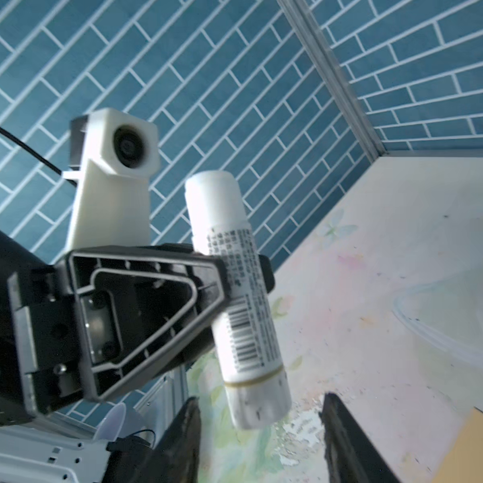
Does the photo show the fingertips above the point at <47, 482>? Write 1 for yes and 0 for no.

1

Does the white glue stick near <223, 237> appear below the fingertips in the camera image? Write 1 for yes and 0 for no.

0

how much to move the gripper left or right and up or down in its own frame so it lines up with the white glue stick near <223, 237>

1.2 cm left, then 4.5 cm up

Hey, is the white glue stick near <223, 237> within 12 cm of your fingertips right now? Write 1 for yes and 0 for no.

1

